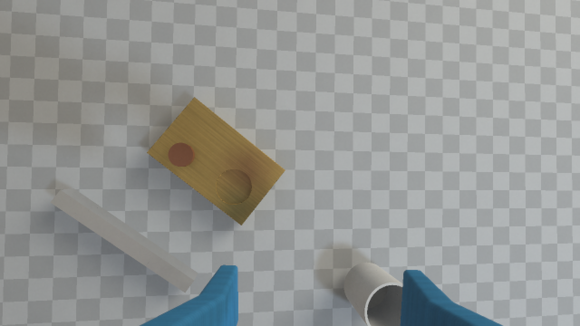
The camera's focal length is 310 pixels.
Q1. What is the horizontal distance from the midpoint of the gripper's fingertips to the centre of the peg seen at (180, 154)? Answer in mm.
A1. 100

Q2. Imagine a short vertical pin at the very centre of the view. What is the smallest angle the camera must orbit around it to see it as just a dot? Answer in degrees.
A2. 8

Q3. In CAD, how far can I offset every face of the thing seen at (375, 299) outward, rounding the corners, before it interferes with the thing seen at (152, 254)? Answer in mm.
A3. 132

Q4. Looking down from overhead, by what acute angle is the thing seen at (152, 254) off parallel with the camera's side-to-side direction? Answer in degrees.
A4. 37

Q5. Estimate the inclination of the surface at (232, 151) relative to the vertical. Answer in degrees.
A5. 90

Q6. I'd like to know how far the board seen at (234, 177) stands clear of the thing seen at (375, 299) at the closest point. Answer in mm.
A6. 107

